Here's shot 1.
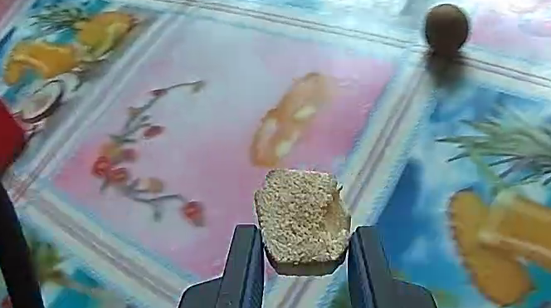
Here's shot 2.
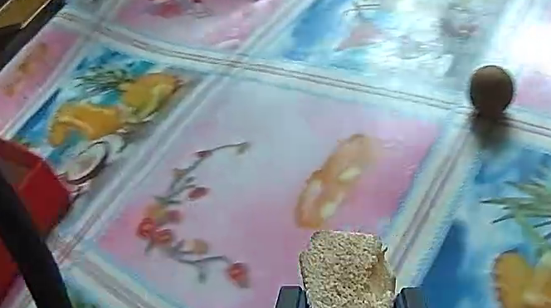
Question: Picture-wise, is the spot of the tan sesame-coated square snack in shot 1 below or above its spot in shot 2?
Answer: above

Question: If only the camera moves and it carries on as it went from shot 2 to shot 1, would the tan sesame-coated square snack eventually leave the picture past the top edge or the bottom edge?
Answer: the top edge

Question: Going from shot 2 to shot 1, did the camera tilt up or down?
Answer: down

